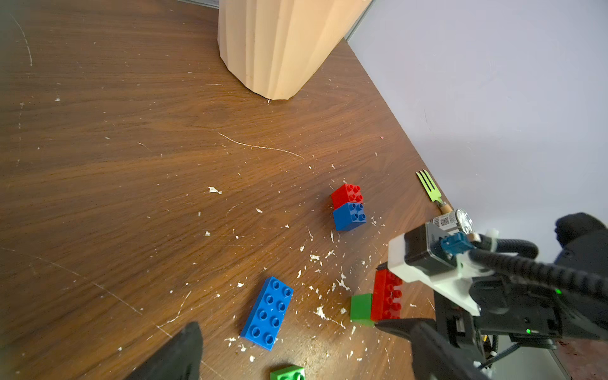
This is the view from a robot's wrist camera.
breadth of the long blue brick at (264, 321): 4 centimeters
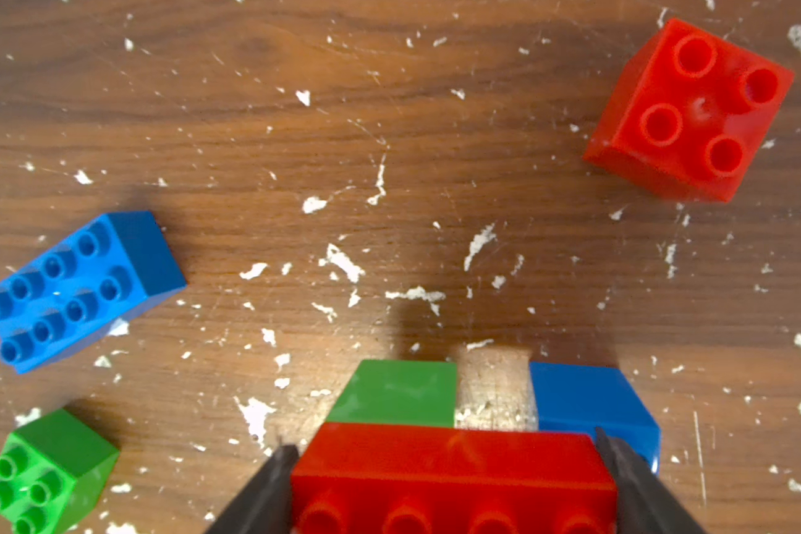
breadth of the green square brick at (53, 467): 4 centimeters
